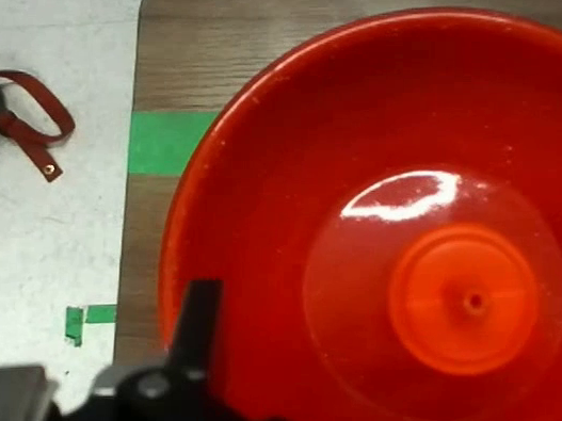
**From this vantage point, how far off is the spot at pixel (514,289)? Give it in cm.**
26.4 cm

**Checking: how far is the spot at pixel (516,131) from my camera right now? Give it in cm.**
25.4 cm

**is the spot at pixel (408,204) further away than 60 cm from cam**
No

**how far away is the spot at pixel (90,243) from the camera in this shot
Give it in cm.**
106.6 cm

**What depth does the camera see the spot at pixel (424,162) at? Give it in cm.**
27.5 cm

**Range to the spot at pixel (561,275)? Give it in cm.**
26.0 cm

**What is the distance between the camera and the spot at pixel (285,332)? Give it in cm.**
26.6 cm

